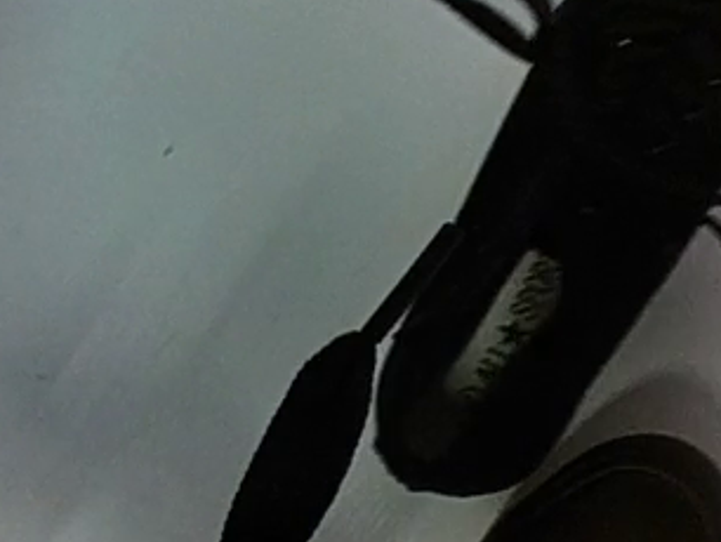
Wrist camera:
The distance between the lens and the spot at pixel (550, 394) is 24 centimetres.
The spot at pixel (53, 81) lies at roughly 39 centimetres from the camera.
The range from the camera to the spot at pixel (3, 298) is 36 centimetres.
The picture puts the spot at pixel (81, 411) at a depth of 34 centimetres.
